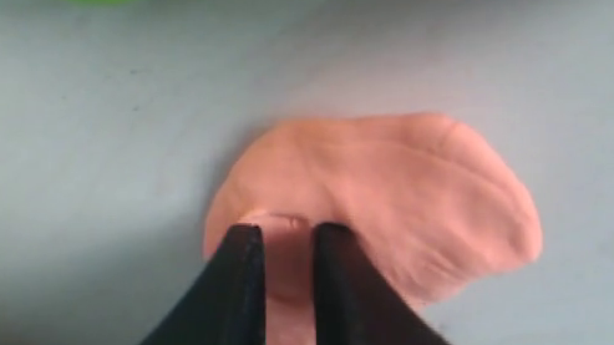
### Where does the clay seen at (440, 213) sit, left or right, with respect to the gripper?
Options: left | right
right

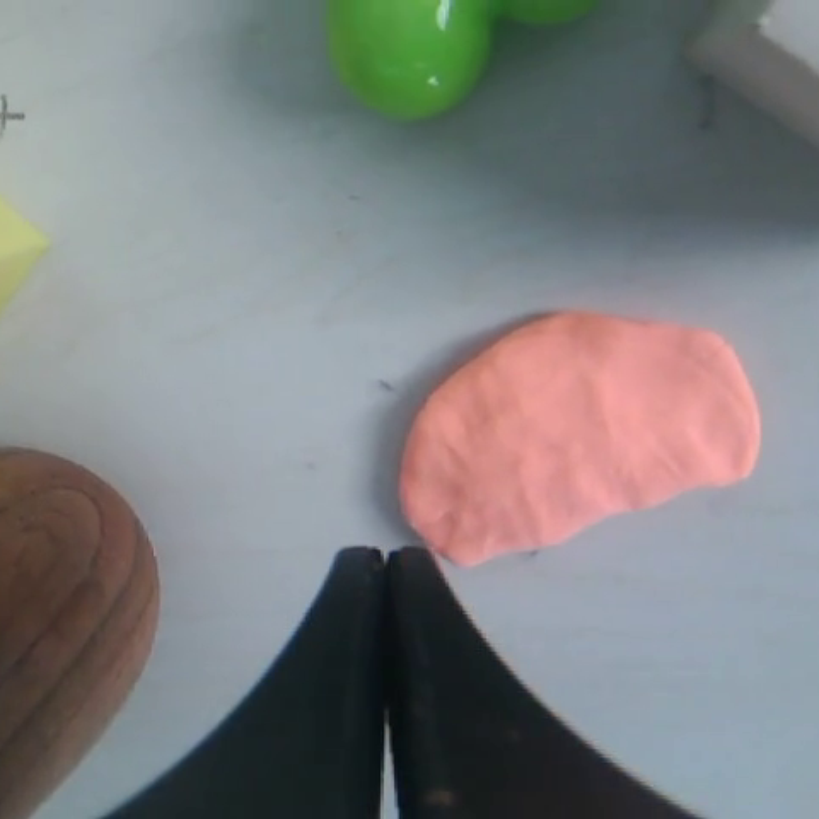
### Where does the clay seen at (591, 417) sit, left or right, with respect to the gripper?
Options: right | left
right

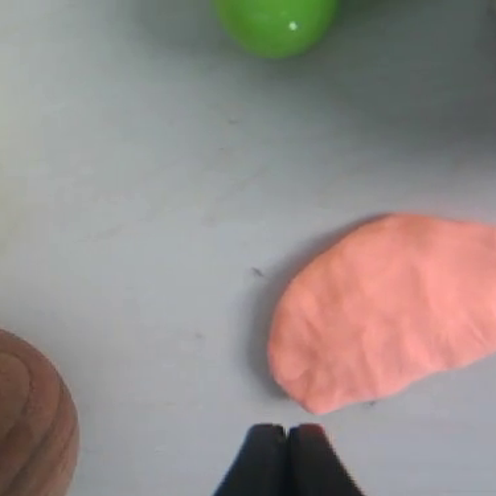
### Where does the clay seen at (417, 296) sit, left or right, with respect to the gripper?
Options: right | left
right

